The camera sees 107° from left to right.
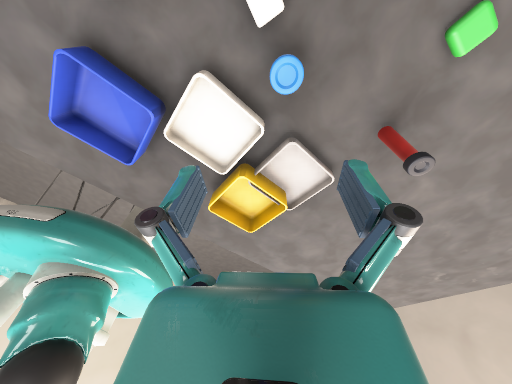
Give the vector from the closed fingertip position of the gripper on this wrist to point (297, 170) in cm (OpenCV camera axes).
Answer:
(4.9, -1.9, 13.4)

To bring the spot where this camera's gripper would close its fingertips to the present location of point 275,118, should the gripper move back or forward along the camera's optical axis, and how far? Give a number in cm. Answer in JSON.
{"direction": "forward", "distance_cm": 9.2}

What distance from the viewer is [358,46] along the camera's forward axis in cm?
17.9

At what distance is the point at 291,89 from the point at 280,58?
2.6 centimetres

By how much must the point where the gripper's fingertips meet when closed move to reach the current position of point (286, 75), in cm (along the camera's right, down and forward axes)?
(1.8, -9.3, 3.4)

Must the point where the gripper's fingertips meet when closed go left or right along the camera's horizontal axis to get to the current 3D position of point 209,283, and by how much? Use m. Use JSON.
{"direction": "left", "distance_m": 0.027}

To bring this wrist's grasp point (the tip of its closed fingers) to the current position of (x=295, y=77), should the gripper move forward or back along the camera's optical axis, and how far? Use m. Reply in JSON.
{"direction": "forward", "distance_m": 0.034}

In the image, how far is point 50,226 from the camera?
0.375 m

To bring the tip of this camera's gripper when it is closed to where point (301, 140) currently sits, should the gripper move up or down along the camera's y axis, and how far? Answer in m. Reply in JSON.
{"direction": "up", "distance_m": 0.055}

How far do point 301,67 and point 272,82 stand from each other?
0.088 feet

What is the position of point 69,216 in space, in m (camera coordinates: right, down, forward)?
(-0.398, 0.052, 0.404)

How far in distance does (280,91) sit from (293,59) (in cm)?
2.6

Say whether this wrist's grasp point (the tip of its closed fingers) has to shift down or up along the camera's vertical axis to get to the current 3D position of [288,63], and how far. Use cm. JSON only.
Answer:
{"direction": "up", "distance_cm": 9.9}

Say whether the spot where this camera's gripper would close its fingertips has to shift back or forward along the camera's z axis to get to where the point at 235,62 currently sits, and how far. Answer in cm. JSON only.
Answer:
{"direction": "forward", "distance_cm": 5.7}

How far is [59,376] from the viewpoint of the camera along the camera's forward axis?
29.4cm

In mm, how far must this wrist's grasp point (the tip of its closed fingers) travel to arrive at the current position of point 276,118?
121

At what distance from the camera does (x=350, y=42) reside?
177 millimetres

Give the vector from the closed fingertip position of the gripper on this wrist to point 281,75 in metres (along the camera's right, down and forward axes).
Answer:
(0.013, -0.093, 0.034)

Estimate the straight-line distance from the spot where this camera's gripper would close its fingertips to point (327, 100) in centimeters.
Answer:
13.7

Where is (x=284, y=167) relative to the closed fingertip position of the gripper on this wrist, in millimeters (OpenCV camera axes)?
(31, -23, 132)
